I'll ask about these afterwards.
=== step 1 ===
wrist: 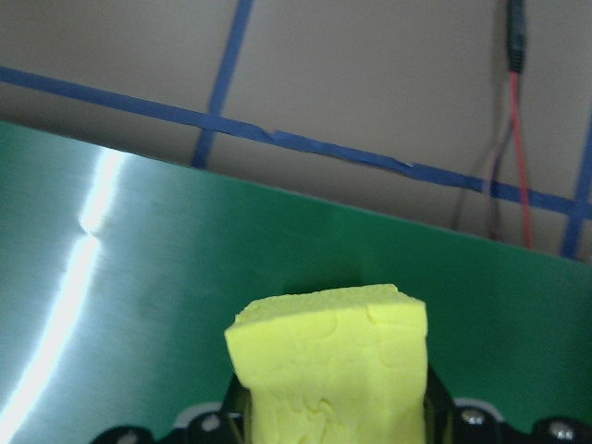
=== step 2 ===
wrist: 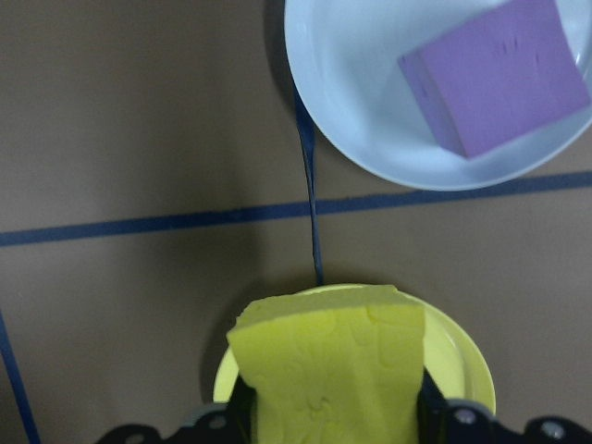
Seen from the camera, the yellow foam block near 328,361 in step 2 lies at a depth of 13.5 centimetres.
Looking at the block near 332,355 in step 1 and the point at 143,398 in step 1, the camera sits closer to the block near 332,355 in step 1.
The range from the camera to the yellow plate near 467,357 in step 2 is 28.5 centimetres.
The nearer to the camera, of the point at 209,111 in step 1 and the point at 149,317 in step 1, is the point at 149,317 in step 1.
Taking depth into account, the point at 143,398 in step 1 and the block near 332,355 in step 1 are 12.0 centimetres apart.
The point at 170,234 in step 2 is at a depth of 29.0 centimetres.
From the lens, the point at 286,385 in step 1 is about 12.6 centimetres away.
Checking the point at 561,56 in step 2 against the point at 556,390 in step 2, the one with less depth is the point at 561,56 in step 2.
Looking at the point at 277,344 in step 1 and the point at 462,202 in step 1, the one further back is the point at 462,202 in step 1.
